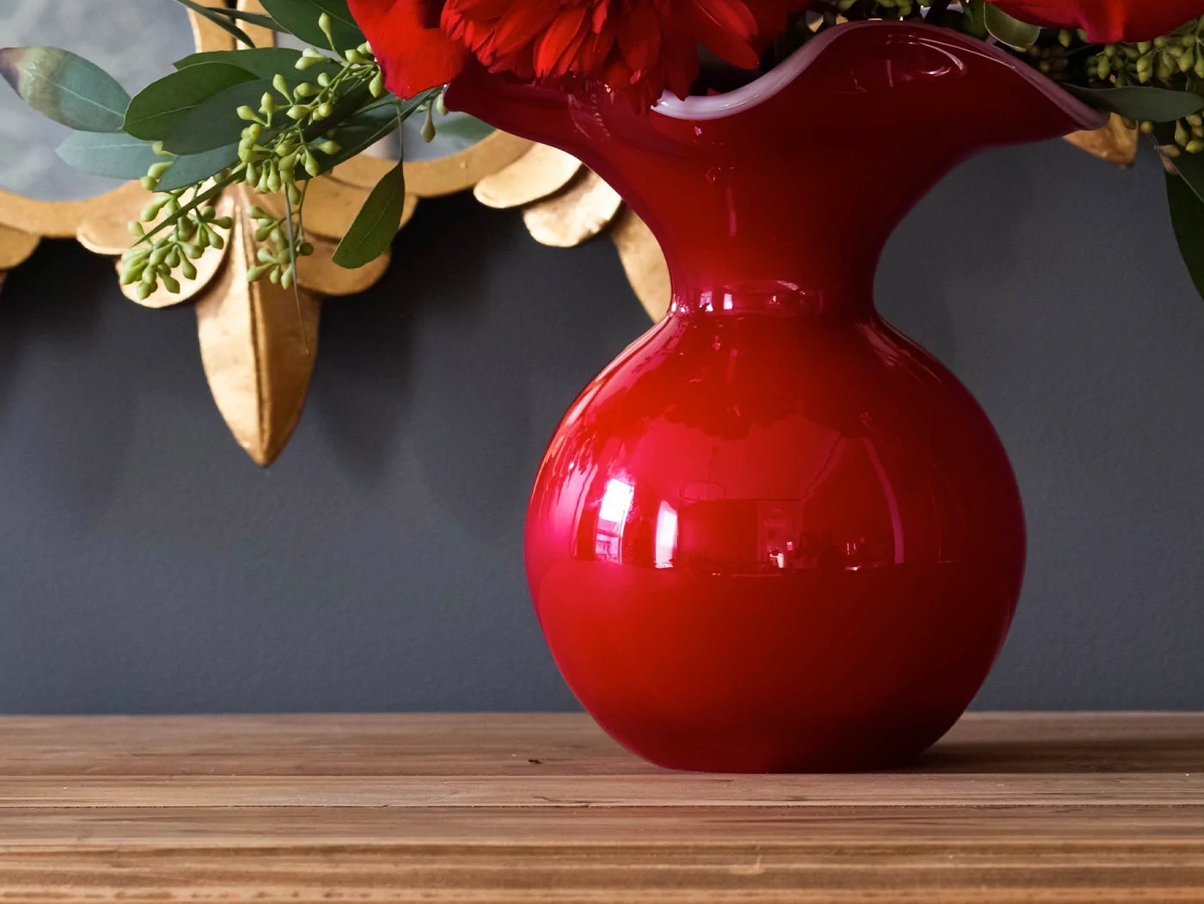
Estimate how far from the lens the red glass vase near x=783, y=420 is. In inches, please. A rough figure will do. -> 26 in
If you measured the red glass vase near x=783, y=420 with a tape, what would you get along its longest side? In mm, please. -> 202 mm
